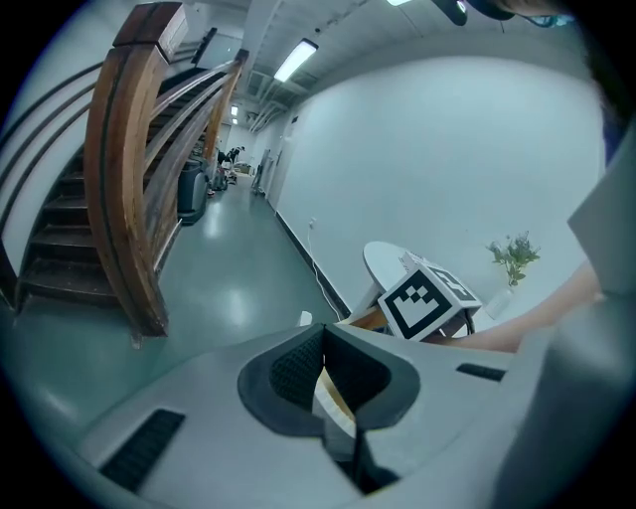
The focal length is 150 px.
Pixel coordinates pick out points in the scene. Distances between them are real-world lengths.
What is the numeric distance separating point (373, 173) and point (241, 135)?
4450 millimetres

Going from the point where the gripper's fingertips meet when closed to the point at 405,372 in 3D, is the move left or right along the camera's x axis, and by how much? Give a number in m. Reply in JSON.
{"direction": "right", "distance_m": 0.028}

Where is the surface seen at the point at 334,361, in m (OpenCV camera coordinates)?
(0.009, 0.074, 0.089)

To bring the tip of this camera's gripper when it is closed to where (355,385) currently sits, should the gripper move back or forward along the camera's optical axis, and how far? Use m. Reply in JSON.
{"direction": "back", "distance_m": 0.039}

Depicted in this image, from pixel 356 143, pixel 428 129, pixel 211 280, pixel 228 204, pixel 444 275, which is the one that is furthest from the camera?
pixel 228 204

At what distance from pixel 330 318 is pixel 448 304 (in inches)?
42.57

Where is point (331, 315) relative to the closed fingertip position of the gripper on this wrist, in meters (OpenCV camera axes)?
(0.075, 0.438, 1.004)

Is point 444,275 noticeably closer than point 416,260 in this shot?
Yes

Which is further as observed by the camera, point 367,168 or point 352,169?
point 352,169

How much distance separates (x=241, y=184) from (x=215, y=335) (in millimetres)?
4231

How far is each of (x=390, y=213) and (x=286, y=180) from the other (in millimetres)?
1982

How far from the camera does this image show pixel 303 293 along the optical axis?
1.22 meters

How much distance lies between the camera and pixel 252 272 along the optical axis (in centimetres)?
120.9

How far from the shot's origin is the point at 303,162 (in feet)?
6.11

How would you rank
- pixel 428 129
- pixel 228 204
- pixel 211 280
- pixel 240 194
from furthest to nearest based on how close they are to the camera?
pixel 240 194 → pixel 228 204 → pixel 211 280 → pixel 428 129

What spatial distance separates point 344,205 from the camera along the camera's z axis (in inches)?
47.49

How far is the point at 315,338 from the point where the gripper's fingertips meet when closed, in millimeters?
22

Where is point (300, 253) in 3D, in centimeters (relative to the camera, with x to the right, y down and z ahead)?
(-23.7, 0.4, 175.3)

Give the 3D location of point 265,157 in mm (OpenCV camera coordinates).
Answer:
(-1299, -2256, 3087)

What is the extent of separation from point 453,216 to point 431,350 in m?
0.82

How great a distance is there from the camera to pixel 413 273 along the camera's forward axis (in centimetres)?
14.4

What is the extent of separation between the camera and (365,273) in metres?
1.02

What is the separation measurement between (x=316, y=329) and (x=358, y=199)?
3.712ft

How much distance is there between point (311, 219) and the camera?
63.30 inches

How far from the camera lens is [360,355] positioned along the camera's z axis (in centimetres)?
6.9

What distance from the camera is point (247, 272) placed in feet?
3.89
